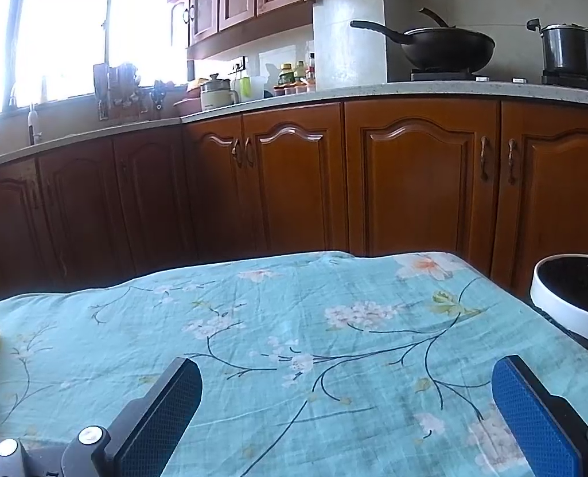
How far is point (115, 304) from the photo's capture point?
43.1 centimetres

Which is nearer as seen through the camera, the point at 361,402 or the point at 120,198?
the point at 361,402

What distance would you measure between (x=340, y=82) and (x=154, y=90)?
1.068m

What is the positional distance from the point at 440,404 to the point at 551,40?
1.039 m

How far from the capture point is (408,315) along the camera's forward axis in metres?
0.339

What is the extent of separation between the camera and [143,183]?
4.752 ft

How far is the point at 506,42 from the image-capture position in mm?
1013

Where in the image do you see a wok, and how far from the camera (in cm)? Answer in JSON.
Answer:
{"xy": [447, 46], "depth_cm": 86.6}

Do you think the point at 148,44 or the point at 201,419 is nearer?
the point at 201,419

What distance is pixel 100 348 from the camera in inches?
13.09

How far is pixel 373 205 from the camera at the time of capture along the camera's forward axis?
1004 mm

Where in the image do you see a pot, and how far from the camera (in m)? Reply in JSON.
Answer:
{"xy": [570, 49], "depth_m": 0.657}

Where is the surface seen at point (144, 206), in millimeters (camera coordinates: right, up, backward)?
(-659, 144, -1466)

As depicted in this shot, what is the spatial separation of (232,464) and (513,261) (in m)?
0.833

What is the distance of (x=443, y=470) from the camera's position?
0.163 m

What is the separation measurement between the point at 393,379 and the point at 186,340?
20.5cm

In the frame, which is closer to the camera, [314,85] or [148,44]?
[314,85]

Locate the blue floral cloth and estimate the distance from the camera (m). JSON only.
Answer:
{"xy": [341, 382], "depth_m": 0.260}

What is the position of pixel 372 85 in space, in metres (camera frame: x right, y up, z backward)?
(0.197, 0.413, -0.882)

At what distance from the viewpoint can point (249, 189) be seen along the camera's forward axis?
133.0 cm
